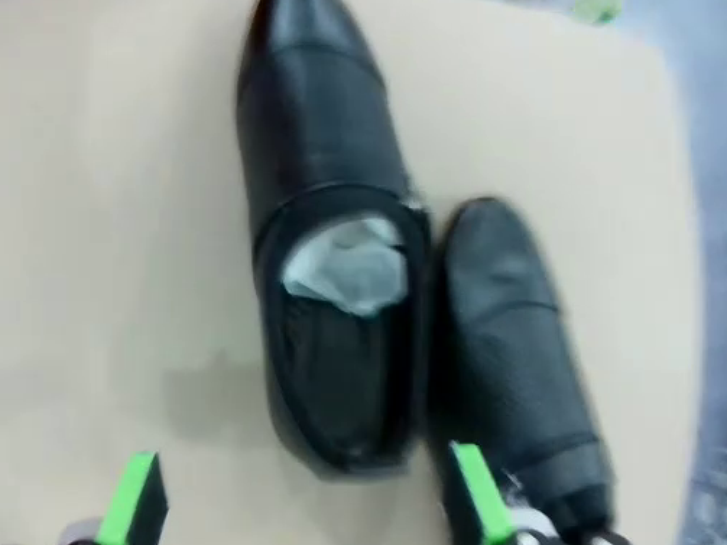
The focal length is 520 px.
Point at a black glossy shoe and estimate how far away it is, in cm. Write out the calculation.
Location: (315, 130)
Edges: (252, 232), (424, 212)
Apparent span = sqrt((424 - 252)^2 + (232 - 212)^2) = 173 px
Physical span: about 7.4 cm
Distance = focal length * physical span / apparent span = 520 * 7.4 / 173 = 22.2 cm
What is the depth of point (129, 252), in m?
0.28
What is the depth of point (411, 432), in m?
0.22
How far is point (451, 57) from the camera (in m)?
0.31
